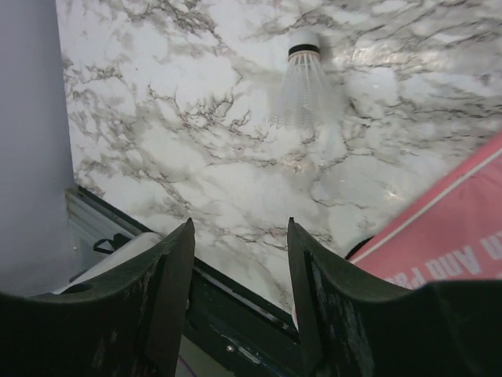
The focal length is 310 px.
> how far is the white shuttlecock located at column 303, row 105 in front of gripper along the direction its pointing
Use cm.
About 16.4cm
> from the fingertips, is the pink cover bag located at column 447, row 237 under 10cm away
Write 1 for yes and 0 for no.
0
> Does the end effector need a leftward or rightward shift to align with the white shuttlecock?
Right
